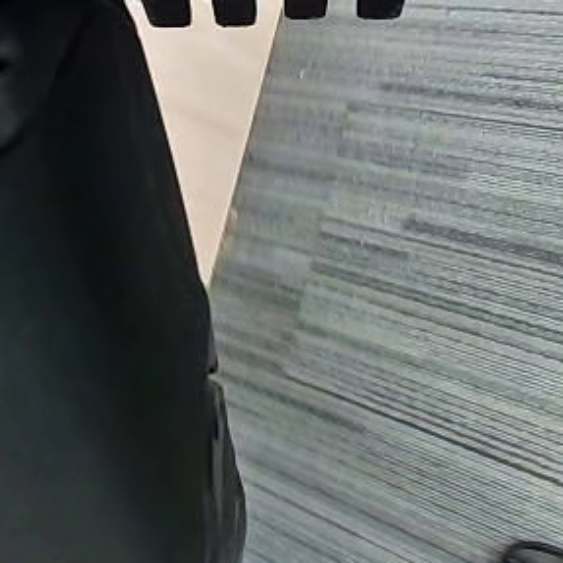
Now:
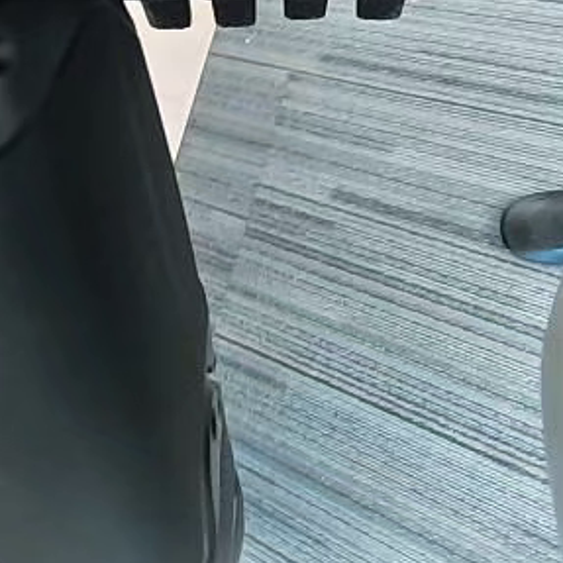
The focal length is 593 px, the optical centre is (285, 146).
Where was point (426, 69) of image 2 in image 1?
[495, 92]
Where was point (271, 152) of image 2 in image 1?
[335, 184]
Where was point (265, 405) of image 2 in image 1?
[343, 450]
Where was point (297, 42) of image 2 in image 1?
[354, 73]
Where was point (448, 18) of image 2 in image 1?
[513, 40]
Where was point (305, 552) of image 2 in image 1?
out of view
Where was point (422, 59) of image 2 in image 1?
[490, 83]
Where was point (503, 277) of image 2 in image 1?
out of view
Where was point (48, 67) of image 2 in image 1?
on the gripper
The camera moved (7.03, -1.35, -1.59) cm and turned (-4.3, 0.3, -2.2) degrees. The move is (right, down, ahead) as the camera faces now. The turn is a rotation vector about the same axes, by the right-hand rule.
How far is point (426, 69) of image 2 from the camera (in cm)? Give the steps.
Match in image 1: (495, 92)
Lens distortion: small
Corrected for the turn = (495, 92) rotated by (4.3, -0.3, 2.2) degrees = (496, 55)
Parallax in x = 496 - 426 = 70 px
Pixels from centre = 496 - 285 = 211 px
Depth = (focal length * move right - pixels from centre * move ahead) / parallax = (593 * 7.03 - 211 * (-1.59)) / 70 = (4168.79 - (-335.49)) / 70 = 4504.28 / 70 = 64.3 cm
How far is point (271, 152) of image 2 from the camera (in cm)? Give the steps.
Match in image 1: (335, 184)
Lens distortion: small
Corrected for the turn = (335, 184) rotated by (4.3, -0.3, 2.2) degrees = (331, 141)
Parallax in x = 331 - 271 = 60 px
Pixels from centre = 331 - 285 = 46 px
Depth = (focal length * move right - pixels from centre * move ahead) / parallax = (593 * 7.03 - 46 * (-1.59)) / 60 = (4168.79 - (-73.14)) / 60 = 4241.93 / 60 = 70.7 cm
